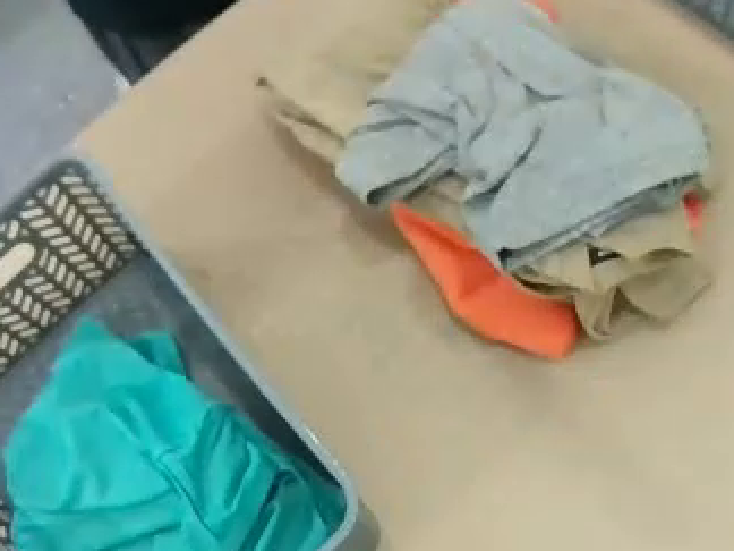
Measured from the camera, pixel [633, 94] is 469 millimetres away.
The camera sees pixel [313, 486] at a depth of 492 millimetres.
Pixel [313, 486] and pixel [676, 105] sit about 318 millimetres from each other.
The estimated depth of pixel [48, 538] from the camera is 475 millimetres.
